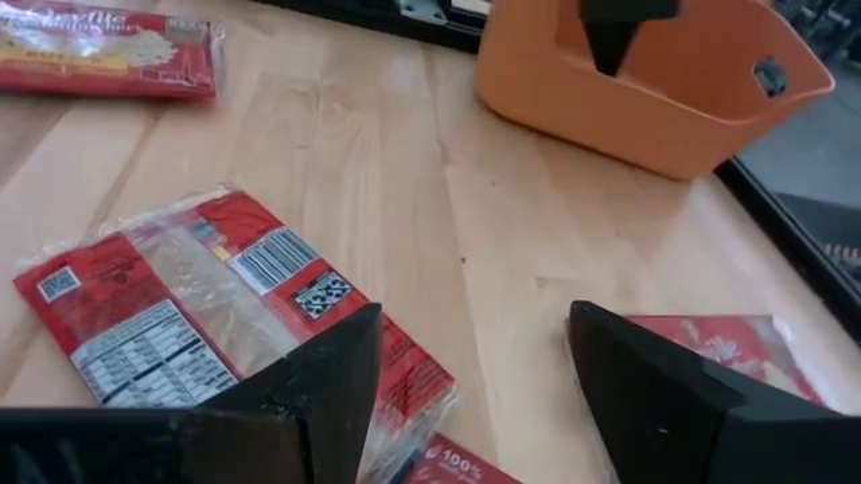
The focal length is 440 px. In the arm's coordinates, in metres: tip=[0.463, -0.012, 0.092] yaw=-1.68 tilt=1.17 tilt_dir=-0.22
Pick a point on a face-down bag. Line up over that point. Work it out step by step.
Face-down bag: at (222, 303)
Spot straight below the gripper: (408, 435)
Offset right in the picture ~ -0.082 m
Offset up in the picture ~ 0.046 m
Picture right, in the arm's axes = (cos(yaw), sin(yaw)) = (cos(-1.68), sin(-1.68)) = (-0.109, -0.994)
Picture up, in the arm's axes = (-sin(yaw), cos(yaw)) = (0.994, -0.109)
Move = offset right * picture right + offset up * picture up = -0.082 * (-0.109, -0.994) + 0.046 * (0.994, -0.109) = (0.055, 0.076) m
Goal = tip + move = (0.463, -0.012) + (0.055, 0.076) = (0.518, 0.064) m
Length of the move = sqrt(0.055**2 + 0.076**2) = 0.094 m
Lined up to begin with (within 0.02 m)? 0.094 >= 0.02, so no
